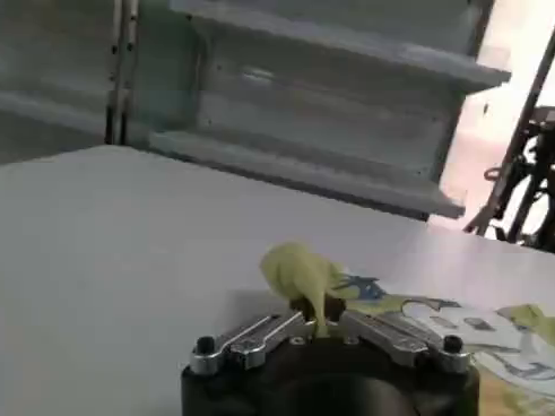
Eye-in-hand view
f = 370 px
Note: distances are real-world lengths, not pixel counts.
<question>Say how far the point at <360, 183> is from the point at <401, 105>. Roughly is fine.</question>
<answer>44 cm.</answer>
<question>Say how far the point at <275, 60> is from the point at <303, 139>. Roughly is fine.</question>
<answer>29 cm.</answer>
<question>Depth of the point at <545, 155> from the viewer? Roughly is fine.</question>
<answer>106 cm.</answer>
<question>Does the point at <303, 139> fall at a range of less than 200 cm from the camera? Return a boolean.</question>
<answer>True</answer>
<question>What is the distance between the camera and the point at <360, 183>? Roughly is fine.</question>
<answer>102 cm.</answer>
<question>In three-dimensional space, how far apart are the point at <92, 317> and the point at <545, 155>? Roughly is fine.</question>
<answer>126 cm.</answer>
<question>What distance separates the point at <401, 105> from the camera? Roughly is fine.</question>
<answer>128 cm.</answer>
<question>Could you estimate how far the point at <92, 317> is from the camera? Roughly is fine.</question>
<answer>21 cm.</answer>
